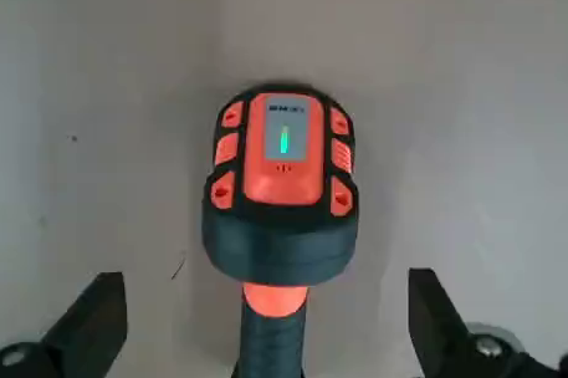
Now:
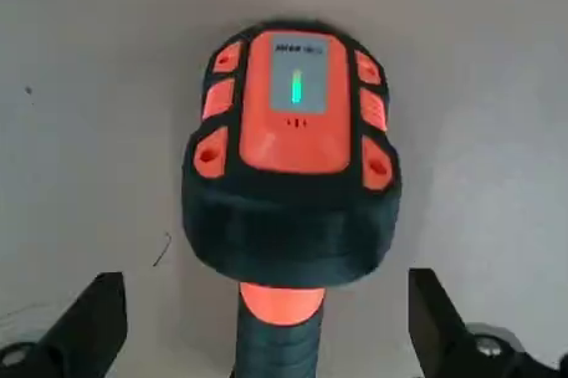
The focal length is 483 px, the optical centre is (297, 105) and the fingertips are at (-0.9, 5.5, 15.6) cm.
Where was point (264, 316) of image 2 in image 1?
[263, 310]
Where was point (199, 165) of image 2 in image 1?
[214, 200]
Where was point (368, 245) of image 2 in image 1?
[336, 255]
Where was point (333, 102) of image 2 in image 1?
[311, 151]
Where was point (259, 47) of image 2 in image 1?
[256, 107]
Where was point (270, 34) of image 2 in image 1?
[265, 96]
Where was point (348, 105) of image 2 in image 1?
[322, 153]
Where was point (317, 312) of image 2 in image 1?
[303, 305]
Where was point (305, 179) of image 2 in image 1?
[289, 209]
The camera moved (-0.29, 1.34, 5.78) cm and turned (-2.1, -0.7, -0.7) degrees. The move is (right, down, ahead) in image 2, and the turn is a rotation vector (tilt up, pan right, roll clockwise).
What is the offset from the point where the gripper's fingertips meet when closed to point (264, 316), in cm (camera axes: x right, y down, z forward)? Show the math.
Match in image 1: (263, 310)
Lens distortion: small
With the camera's turn undone = (263, 310) rotated by (2.1, 0.7, 0.7) degrees = (267, 289)
Disparity in y = 289 - 316 = -27 px
Pixels from centre = 289 - 105 = 184 px
Depth = (focal length · move down - pixels from centre · move ahead) / disparity = (483 · 1.34 - 184 · 5.78) / (-27) = (647.22 - 1063.52) / (-27) = -416.3 / (-27) = 15.4 cm
Right of the camera = (x - centre x) · depth / focal length = (264 - 297) · 15.4 / 483 = -1.1 cm
Down from the camera = (y - centre y) · depth / focal length = (316 - 105) · 15.4 / 483 = 6.7 cm
Offset = (right, down, depth) - fingertips = (-1.1, 6.7, 15.4) - (-0.9, 5.5, 15.6) = (-0.2, 1.2, -0.2) cm
Would the fingertips close on that exact spot? maybe
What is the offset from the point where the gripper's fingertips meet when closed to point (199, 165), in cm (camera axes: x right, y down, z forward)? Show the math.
Match in image 1: (214, 200)
Lens distortion: small
With the camera's turn undone = (214, 200) rotated by (2.1, 0.7, 0.7) degrees = (220, 181)
Disparity in x = 220 - 199 = 21 px
Pixels from centre = 220 - 297 = -77 px
Depth = (focal length · move right - pixels from centre · move ahead) / disparity = (483 · (-0.29) - (-77) · 5.78) / 21 = (-140.07 - (-445.06)) / 21 = 304.99 / 21 = 14.5 cm
Right of the camera = (x - centre x) · depth / focal length = (199 - 297) · 14.5 / 483 = -2.9 cm
Down from the camera = (y - centre y) · depth / focal length = (165 - 105) · 14.5 / 483 = 1.8 cm
Offset = (right, down, depth) - fingertips = (-2.9, 1.8, 14.5) - (-0.9, 5.5, 15.6) = (-2.0, -3.7, -1.1) cm
Would the fingertips close on that exact spot? no
